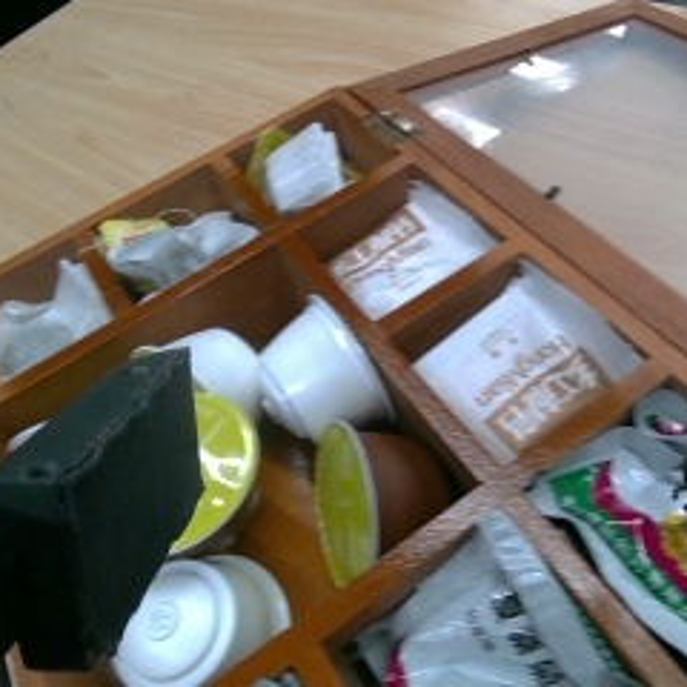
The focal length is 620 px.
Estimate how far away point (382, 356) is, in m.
0.19
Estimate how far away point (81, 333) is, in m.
0.23
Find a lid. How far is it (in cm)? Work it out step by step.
Position in the image: (230, 450)
Edge pixels: (211, 533), (231, 403)
Size in the image = √((231 − 211)² + (533 − 403)²) = 132 px
Real size ≈ 3.9 cm
Distance from the camera = focal length × real size / size in the image = 620 × 3.9 / 132 = 18.3 cm
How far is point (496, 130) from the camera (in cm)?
32.7
